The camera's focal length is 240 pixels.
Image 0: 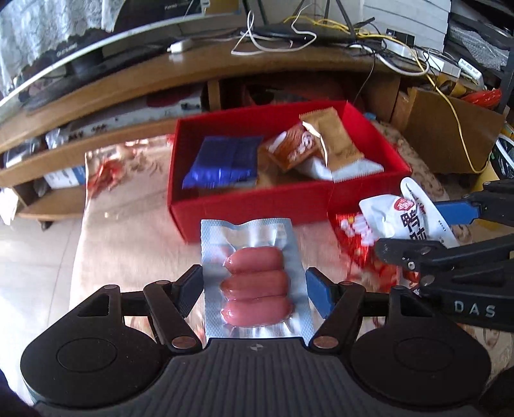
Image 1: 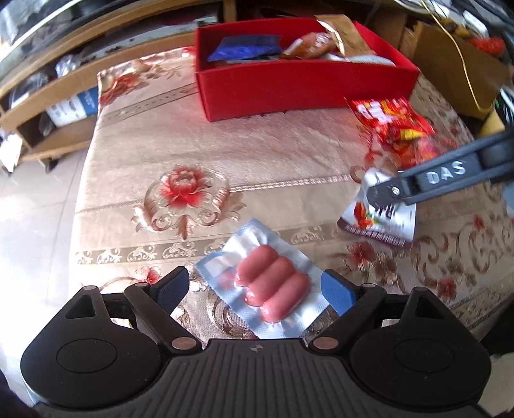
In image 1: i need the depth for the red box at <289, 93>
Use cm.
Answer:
24.5
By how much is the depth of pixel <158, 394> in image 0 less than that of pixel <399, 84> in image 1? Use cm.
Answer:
19.9
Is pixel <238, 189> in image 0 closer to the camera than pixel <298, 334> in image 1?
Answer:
No.
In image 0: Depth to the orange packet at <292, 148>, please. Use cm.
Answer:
30.1
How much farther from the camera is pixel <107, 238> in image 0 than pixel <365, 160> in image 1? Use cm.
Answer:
4.5
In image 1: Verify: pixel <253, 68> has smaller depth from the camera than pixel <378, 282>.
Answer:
No.
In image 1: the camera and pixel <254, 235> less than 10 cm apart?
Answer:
No.
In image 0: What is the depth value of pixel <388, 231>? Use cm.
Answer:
15.4
